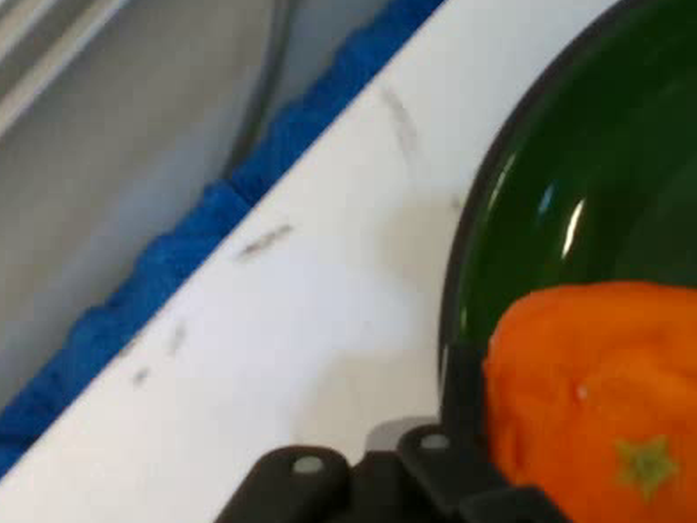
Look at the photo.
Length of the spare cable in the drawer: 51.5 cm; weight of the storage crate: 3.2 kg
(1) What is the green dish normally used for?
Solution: Holding or serving food
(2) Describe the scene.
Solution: A black gripper reaches in from the bottom of the view, beside a soft-looking orange item with a green star-shaped mark, which sits in a dark-rimmed green dish. The dish is on a white surface with a few dark scuff marks. A strip of blue material runs diagonally along the surface's edge, with a blurry grey area beyond it.
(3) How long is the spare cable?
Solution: 51.5 cm
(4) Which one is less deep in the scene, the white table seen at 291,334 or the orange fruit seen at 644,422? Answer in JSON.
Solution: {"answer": "orange fruit"}
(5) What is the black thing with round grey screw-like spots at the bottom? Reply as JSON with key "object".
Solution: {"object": "robot gripper"}
